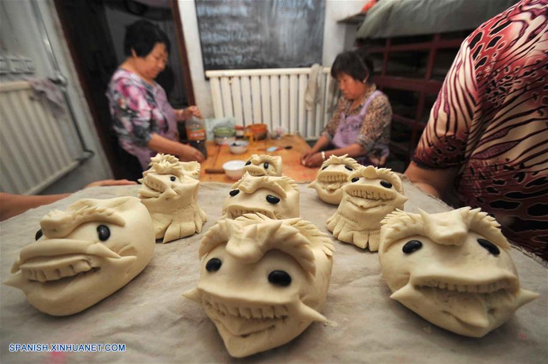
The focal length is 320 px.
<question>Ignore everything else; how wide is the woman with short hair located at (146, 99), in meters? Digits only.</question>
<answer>0.54</answer>
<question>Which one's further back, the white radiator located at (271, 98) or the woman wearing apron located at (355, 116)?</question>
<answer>white radiator</answer>
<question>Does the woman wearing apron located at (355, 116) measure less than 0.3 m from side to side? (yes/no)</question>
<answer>No.</answer>
